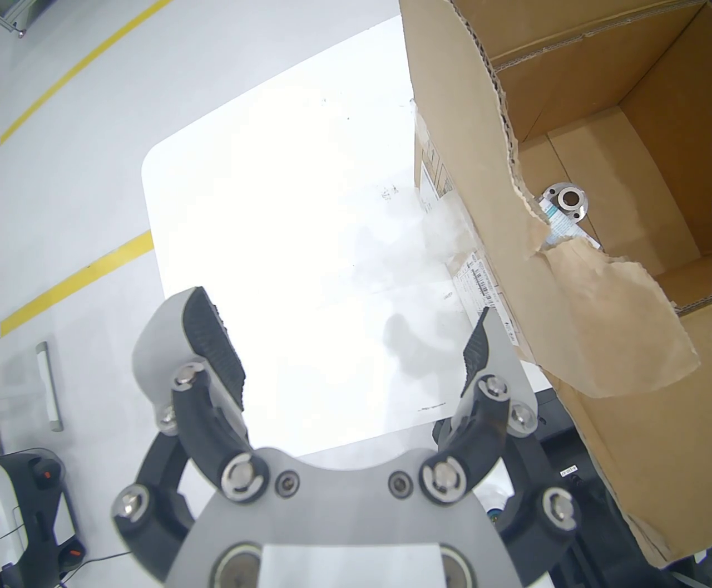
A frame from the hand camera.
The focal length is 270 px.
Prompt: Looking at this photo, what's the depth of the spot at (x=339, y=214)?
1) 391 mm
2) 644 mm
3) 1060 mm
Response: 1

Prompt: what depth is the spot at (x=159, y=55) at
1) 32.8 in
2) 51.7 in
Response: 2

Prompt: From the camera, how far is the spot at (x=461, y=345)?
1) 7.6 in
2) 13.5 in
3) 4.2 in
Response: 2

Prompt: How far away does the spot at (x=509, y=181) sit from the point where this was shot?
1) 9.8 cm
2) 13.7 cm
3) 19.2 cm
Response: 1

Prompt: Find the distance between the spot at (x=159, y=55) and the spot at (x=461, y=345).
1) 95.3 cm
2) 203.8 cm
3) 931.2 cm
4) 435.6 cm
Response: 2

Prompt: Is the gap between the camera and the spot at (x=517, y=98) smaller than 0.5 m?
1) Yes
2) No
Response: 1

